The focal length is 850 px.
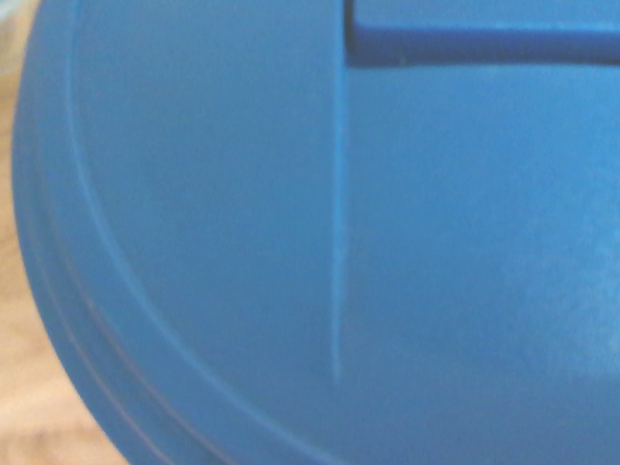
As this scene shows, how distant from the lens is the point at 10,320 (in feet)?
1.05

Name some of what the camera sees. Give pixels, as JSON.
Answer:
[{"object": "blue lid", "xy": [399, 250]}]

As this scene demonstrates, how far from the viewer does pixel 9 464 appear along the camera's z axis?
298mm

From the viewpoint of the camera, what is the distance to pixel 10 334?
317mm

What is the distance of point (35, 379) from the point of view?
0.31m

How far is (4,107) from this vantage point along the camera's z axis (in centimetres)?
35.6

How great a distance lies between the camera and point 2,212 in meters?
0.34
